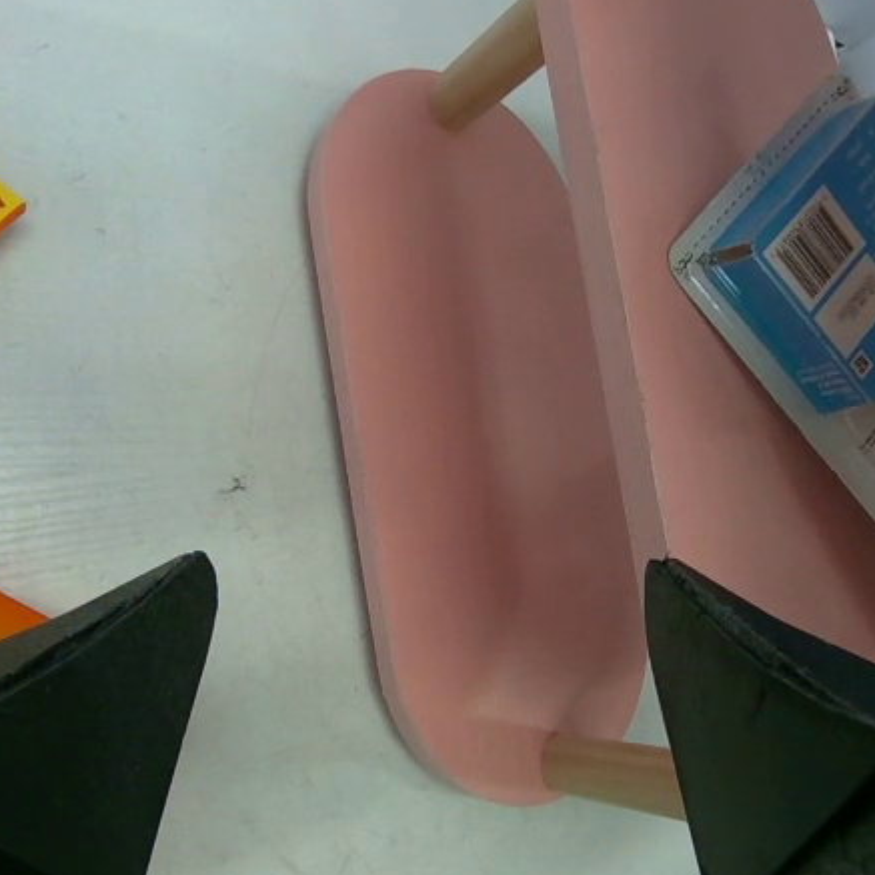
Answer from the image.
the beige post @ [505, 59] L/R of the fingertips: right
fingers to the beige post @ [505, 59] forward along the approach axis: 32.0 cm
